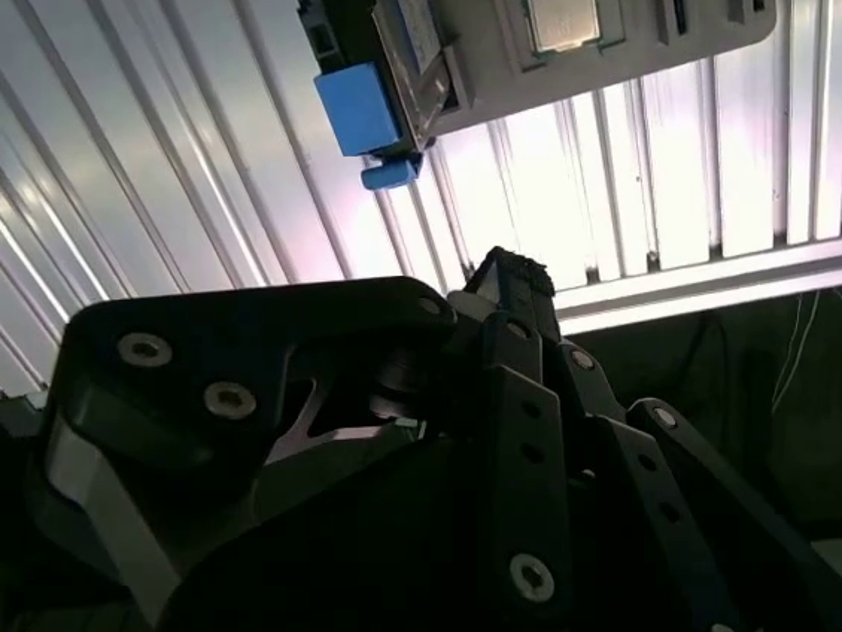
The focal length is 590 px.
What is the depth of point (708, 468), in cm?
10.5
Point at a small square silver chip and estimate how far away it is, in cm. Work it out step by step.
Location: (561, 3)
Opposite edges: (530, 18), (596, 9)
Size in pixels = √((596 − 530)² + (18 − 9)²) = 67 px
True size ≈ 3.3 cm
Distance from the camera = focal length × true size / size in pixels = 590 × 3.3 / 67 = 29.1 cm
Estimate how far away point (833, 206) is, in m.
0.361
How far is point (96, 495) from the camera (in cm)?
7.1
